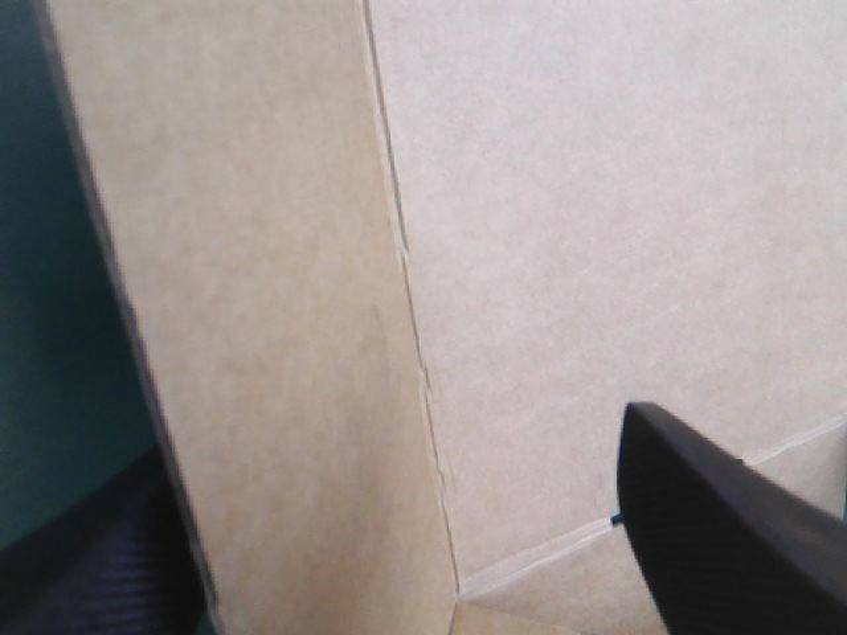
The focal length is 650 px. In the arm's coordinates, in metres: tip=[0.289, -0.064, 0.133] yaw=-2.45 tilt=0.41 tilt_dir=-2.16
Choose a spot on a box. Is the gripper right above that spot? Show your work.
Box: at (596, 197)
Going straight down, the gripper lands at: (337, 355)
Gap right in the image ≈ 0.081 m
Gap up in the image ≈ 0.035 m
Image right, in the arm's axes = (cos(yaw), sin(yaw)) = (cos(-2.45), sin(-2.45)) = (-0.770, -0.638)
Image up, in the arm's axes = (-sin(yaw), cos(yaw)) = (0.638, -0.770)
Move = gap right × image right + gap up × image up = 0.081 × (-0.770, -0.638) + 0.035 × (0.638, -0.770) = (-0.040, -0.079) m
Target = tip + move = (0.289, -0.064) + (-0.040, -0.079) = (0.249, -0.143) m
Distance to move = √((-0.040)² + (-0.079)²) = 0.089 m
Lined up (within 0.02 m)? 0.089 ≥ 0.02, so no
